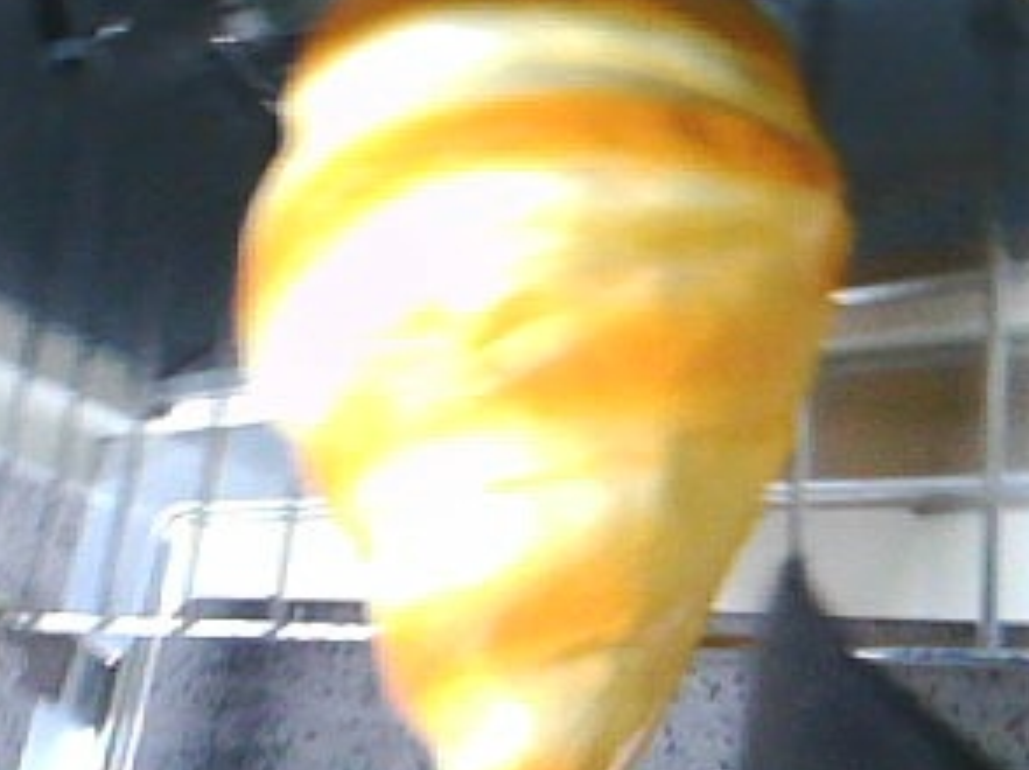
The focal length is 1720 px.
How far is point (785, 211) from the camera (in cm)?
19.3
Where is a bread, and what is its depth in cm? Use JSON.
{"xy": [551, 232], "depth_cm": 18.9}
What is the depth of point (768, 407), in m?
0.20
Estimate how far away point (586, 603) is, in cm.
19.1
